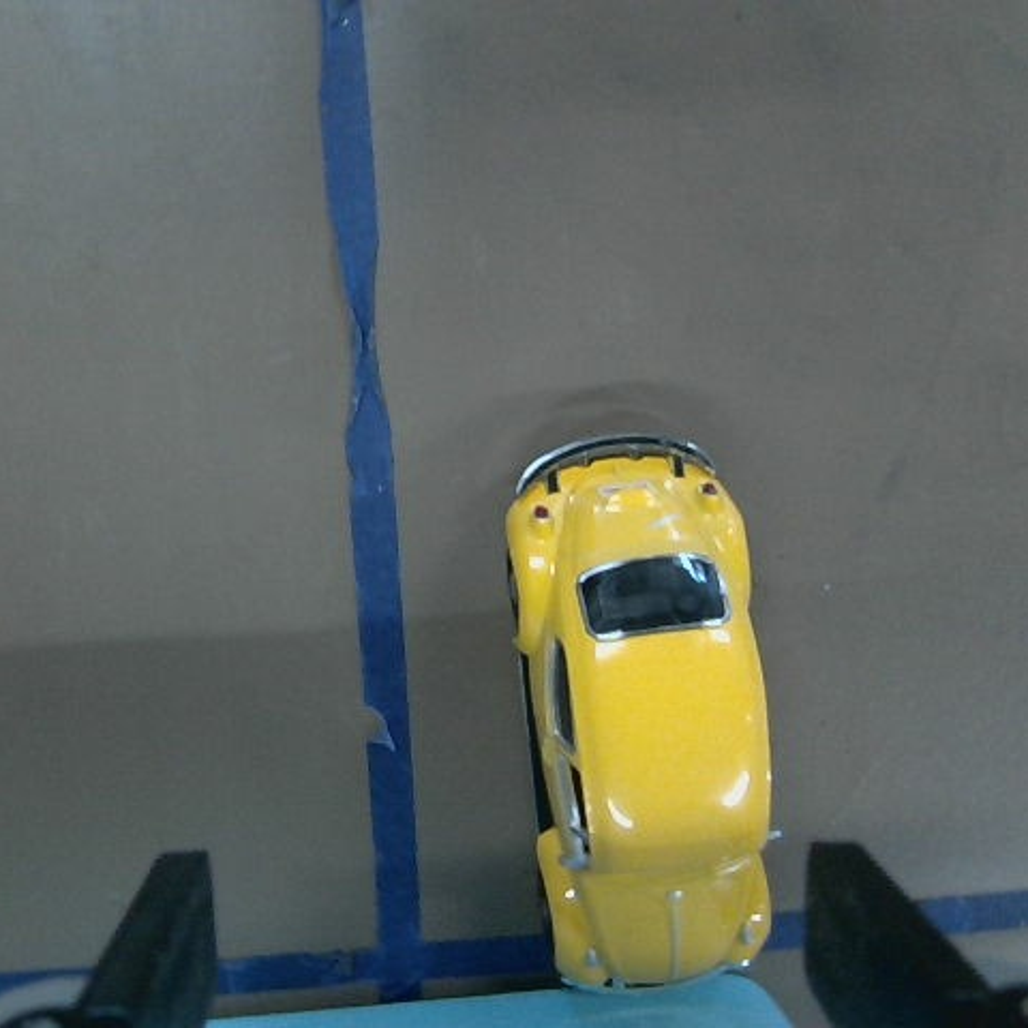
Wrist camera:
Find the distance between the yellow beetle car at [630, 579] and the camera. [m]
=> 0.186 meters
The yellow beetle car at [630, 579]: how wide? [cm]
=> 4.5 centimeters
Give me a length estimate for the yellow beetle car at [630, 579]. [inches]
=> 4.3 inches
